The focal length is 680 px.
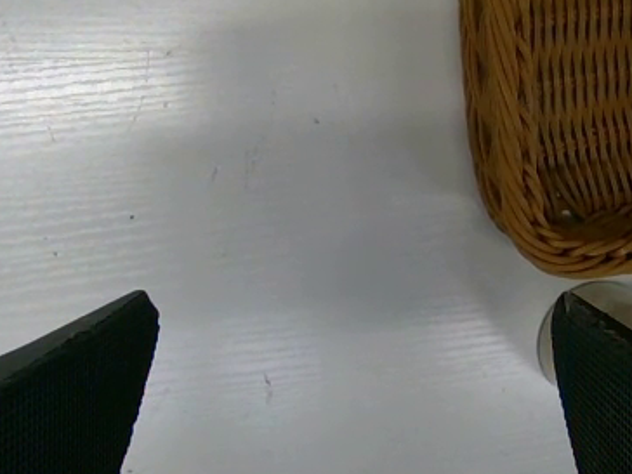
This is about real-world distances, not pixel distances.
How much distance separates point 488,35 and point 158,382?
0.695 feet

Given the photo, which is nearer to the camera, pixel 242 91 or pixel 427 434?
pixel 242 91

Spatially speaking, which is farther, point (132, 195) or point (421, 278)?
point (421, 278)

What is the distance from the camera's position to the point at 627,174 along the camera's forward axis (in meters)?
0.33

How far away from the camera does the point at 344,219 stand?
31.9 centimetres

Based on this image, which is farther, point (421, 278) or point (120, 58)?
point (421, 278)

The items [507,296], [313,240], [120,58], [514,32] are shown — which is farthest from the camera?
[507,296]

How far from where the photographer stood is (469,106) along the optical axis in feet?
1.01

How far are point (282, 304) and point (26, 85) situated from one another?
14.3 cm

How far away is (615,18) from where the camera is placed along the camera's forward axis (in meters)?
0.31

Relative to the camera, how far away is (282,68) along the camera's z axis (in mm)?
300

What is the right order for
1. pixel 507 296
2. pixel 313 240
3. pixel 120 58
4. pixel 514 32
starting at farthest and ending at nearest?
pixel 507 296, pixel 313 240, pixel 120 58, pixel 514 32

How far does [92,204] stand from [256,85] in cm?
8.7

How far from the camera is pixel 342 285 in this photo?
327 millimetres

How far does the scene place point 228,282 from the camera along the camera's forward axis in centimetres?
31.9

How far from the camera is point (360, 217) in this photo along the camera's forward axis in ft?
1.05

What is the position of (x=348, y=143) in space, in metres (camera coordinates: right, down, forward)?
(0.015, -0.043, 0.312)

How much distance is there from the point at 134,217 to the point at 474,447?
8.21 inches

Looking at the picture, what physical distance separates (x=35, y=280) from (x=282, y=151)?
0.12 metres

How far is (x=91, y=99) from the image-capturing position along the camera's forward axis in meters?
0.29

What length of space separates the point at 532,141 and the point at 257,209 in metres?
0.12

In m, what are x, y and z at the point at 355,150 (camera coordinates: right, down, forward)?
(0.018, -0.040, 0.313)

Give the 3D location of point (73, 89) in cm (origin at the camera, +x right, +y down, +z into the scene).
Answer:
(-10.0, -6.1, 29.1)
